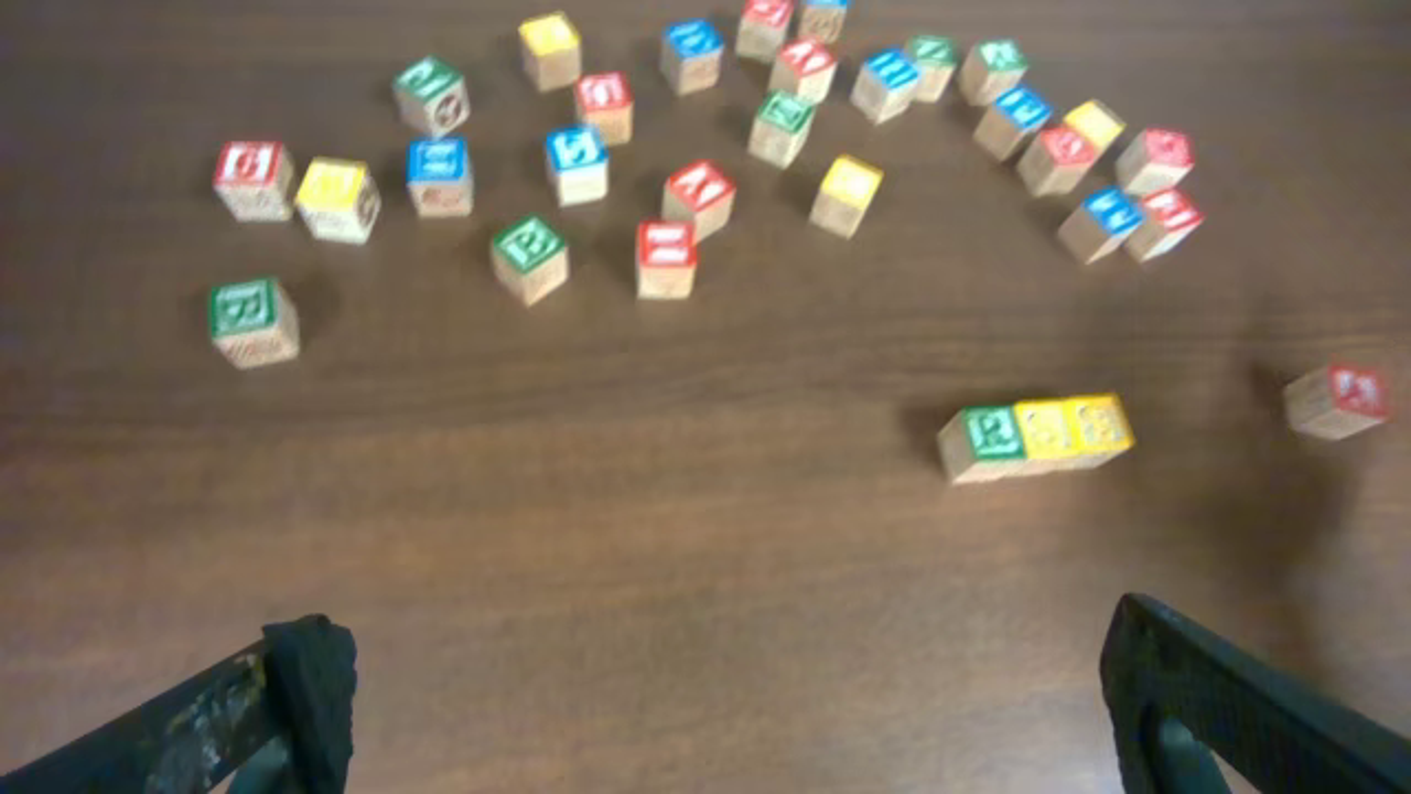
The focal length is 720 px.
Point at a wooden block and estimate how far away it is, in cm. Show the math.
Location: (252, 179)
Opposite edges: (254, 142), (254, 219)
Size in pixels = 219 - 142 = 77 px
Physical size ~ 4.2 cm
Depth = focal length * physical size / size in pixels = 720 * 4.2 / 77 = 39.3 cm
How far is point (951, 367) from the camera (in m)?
0.42
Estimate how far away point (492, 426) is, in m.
0.37
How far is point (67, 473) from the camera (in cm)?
33.6
